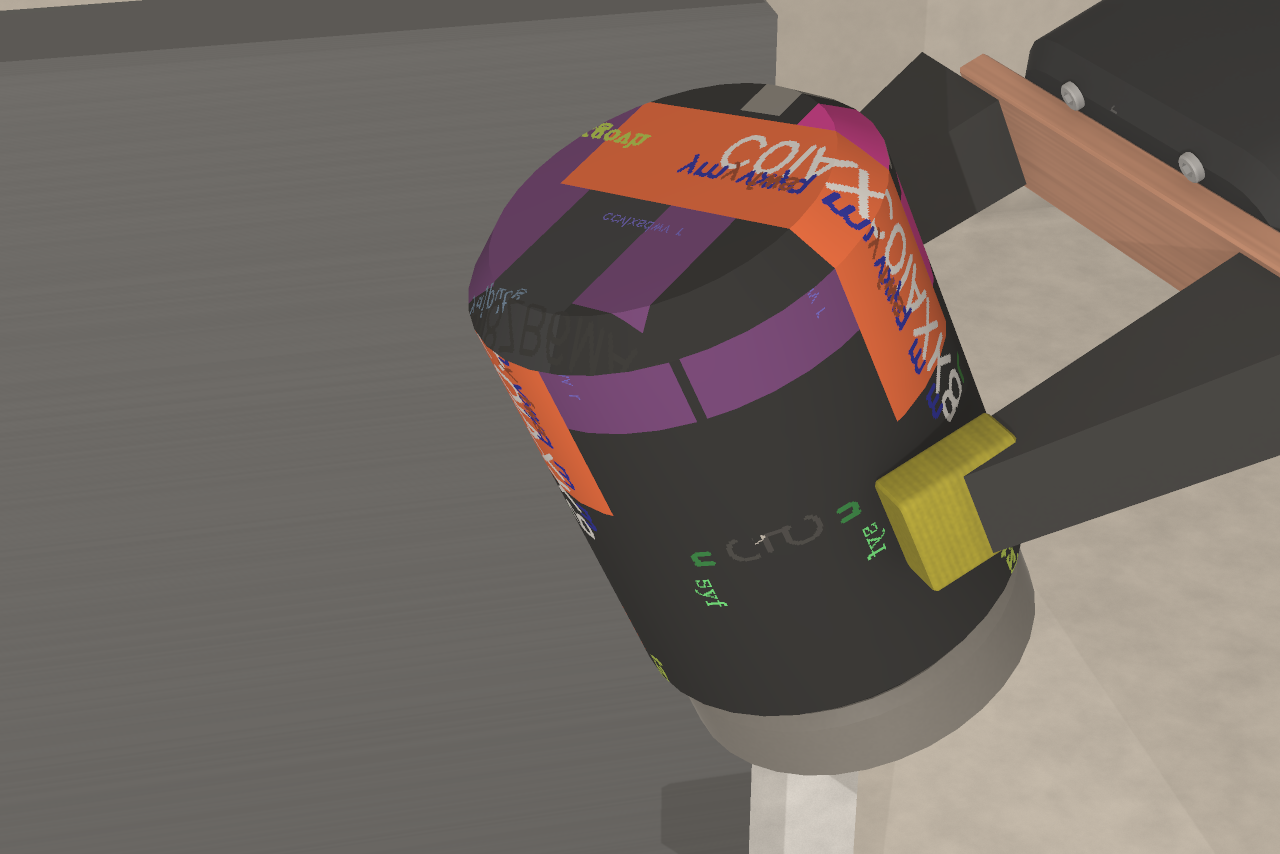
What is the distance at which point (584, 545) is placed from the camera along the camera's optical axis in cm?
100.5

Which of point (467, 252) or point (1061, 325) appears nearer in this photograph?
point (467, 252)

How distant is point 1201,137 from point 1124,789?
1877mm

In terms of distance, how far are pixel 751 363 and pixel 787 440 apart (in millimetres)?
15

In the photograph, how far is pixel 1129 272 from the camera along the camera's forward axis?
3.103 metres

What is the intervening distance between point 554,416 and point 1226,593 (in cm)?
220.4

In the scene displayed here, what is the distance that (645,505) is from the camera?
0.342m

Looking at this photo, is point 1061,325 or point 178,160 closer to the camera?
point 178,160

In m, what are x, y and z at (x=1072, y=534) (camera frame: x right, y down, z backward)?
(0.476, 0.118, -2.541)

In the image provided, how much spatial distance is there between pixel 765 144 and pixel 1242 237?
2.90 inches

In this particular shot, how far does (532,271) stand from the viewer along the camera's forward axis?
341 millimetres

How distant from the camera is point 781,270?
0.322 meters

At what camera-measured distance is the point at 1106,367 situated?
34.1cm

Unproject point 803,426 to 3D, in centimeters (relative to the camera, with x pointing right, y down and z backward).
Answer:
(2.3, 0.0, -33.1)

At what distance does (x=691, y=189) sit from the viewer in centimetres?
34.2

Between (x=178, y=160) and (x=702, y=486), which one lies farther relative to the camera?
(x=178, y=160)

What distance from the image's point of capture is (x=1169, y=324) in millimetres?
342

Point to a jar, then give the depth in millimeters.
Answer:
(752, 417), 328 millimeters
